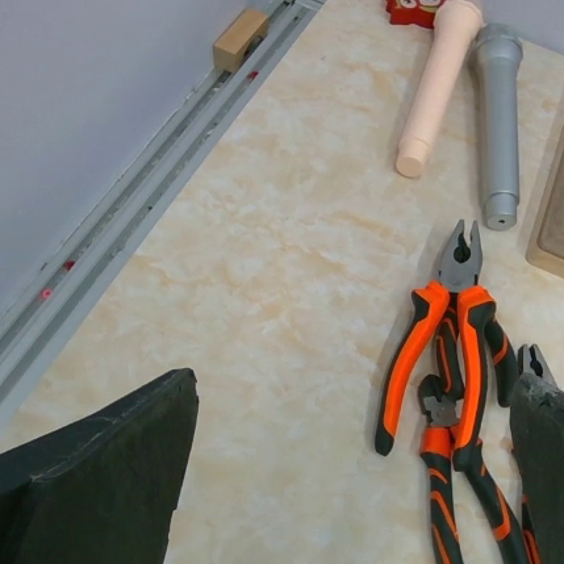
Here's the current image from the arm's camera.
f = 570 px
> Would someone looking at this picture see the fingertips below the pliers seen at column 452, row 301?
Yes.
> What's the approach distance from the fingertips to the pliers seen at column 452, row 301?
The approach-axis offset between the TCP and the pliers seen at column 452, row 301 is 0.196 meters.
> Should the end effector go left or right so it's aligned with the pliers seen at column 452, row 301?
Horizontally, the pliers seen at column 452, row 301 is offset from the gripper to the right.
